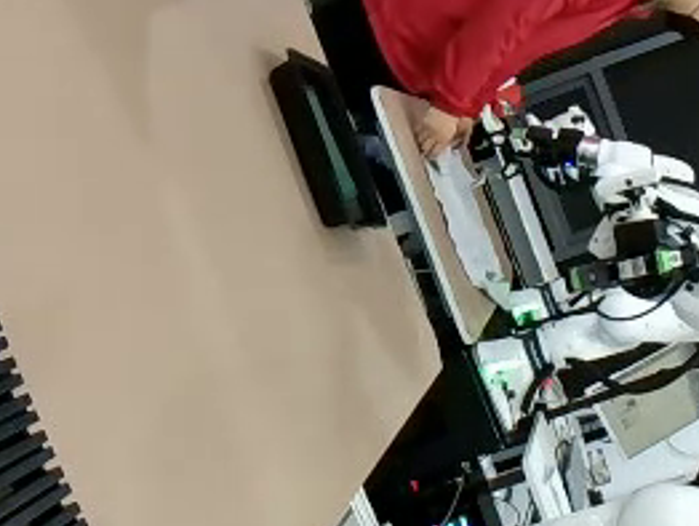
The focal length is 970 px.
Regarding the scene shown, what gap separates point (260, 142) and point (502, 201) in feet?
7.302

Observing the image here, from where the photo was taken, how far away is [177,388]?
1.753ft

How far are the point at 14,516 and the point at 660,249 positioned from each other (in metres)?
0.928

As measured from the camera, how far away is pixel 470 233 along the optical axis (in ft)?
8.263

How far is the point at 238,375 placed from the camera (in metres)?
0.619

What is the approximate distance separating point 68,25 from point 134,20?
10.4 centimetres

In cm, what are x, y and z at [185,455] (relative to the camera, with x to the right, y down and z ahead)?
(-9.1, 10.1, 51.3)

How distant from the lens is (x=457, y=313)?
204.5 cm

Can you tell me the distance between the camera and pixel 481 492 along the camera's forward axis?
2107 mm

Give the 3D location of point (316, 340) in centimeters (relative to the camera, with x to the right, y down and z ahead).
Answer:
(-2.8, 6.2, 79.0)

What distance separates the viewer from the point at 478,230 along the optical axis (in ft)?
8.679

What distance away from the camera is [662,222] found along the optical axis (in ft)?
3.635

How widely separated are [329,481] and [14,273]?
34.2 cm

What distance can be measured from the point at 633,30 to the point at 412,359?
4225mm

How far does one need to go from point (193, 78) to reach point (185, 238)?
0.546ft

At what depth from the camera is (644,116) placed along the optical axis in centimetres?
488.6

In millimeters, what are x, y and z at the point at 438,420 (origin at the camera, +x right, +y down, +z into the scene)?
(191, 341, 2080)

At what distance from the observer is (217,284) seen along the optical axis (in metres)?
0.641
